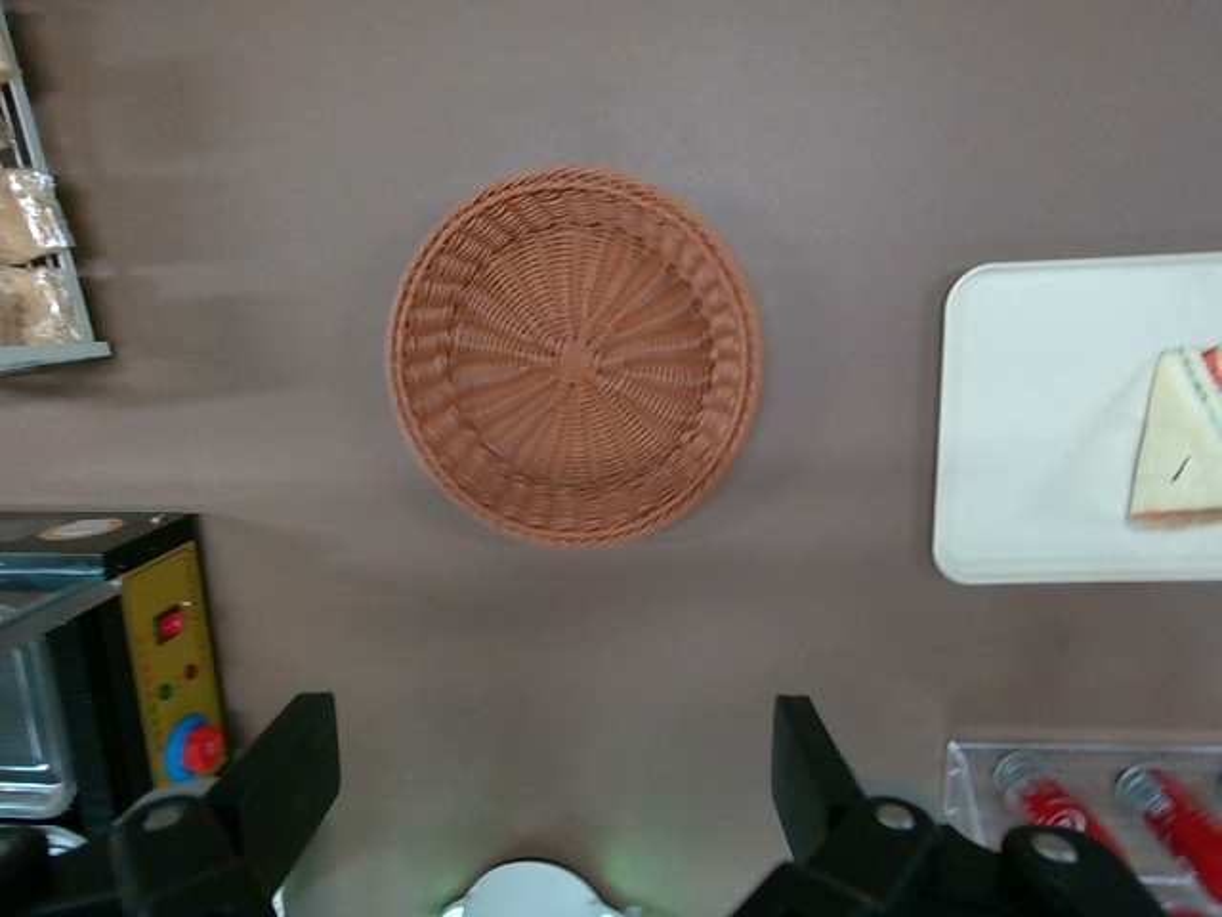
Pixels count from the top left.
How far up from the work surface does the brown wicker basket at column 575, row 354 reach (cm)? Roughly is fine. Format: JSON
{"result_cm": 6}
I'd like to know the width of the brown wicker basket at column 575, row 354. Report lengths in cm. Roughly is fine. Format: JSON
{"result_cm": 29}
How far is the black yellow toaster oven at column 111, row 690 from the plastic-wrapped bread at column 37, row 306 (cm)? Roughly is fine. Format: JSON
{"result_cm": 32}
